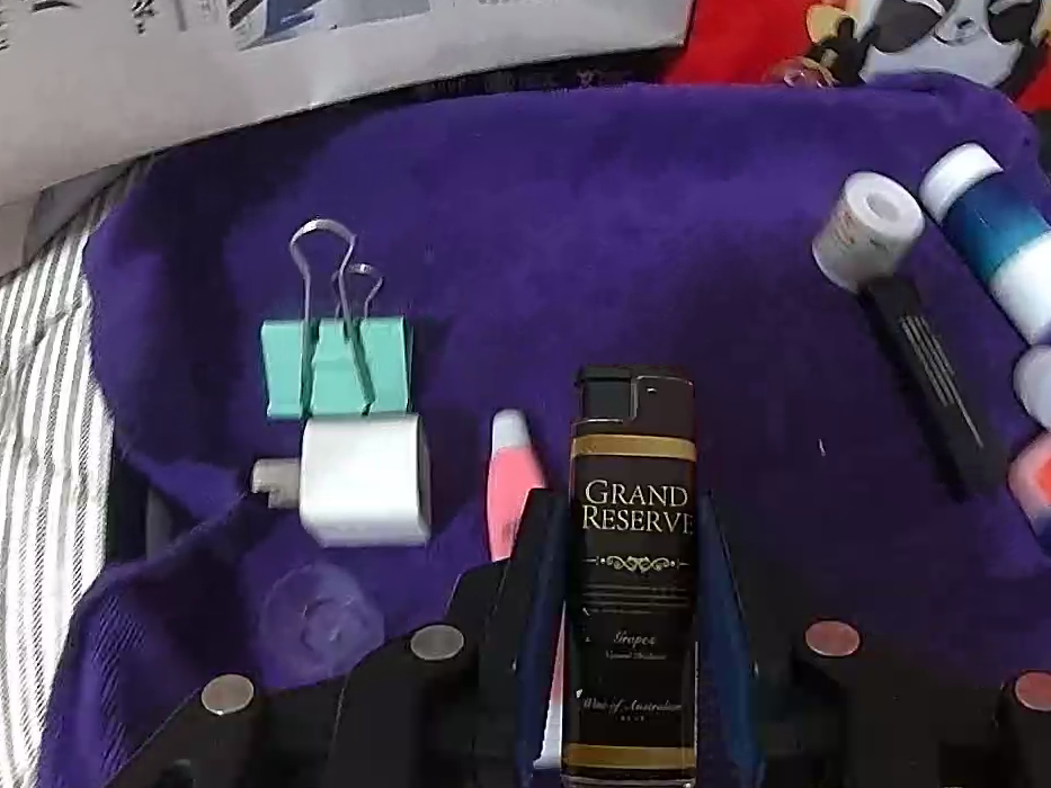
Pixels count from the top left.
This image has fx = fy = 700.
- Is the green binder clip's pixel column index in the image lower than the black-gold bottle at [631, 581]'s?
- yes
- If a cover slid in from the right edge of the image, would the black-gold bottle at [631, 581] be hidden after or before the white tape roll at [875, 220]?
- after
- If a vertical line swept across the image from left to right, which would it hit last: the white tape roll or the green binder clip?
- the white tape roll
- If someone denied that the white tape roll is farther from the camera than the black-gold bottle at [631, 581], would they be wrong or right?
- wrong
